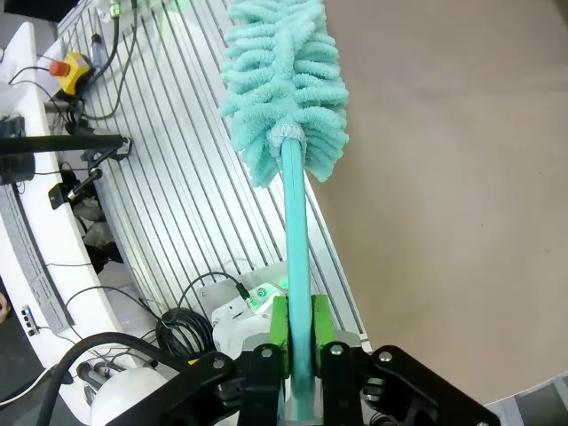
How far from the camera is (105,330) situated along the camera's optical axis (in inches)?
24.27

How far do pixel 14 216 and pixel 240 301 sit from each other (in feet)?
2.17

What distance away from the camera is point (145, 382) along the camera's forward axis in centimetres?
25.7

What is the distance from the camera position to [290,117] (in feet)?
0.46

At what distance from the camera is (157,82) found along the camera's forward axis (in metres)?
0.56

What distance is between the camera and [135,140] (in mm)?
605

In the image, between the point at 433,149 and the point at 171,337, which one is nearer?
the point at 433,149

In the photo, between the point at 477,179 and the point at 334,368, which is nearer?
the point at 334,368

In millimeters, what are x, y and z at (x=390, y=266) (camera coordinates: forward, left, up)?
(373, -130, -57)

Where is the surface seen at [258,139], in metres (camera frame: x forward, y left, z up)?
(0.149, 0.012, 0.038)

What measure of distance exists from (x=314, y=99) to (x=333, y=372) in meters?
0.12

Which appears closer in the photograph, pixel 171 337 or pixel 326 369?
pixel 326 369

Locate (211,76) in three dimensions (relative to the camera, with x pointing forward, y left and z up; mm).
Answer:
(530, 129, 258)

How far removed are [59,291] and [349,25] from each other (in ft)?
2.65

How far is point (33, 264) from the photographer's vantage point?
648mm

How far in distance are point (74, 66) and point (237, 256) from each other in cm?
57.7

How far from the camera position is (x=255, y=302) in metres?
0.54

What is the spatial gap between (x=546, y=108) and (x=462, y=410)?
0.38 meters

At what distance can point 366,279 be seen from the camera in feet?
1.26

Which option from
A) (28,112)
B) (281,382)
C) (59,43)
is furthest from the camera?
(59,43)

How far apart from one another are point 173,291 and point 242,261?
7.60 inches

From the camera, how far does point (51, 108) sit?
61.3cm

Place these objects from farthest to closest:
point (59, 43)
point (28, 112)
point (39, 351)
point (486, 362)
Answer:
1. point (39, 351)
2. point (59, 43)
3. point (28, 112)
4. point (486, 362)
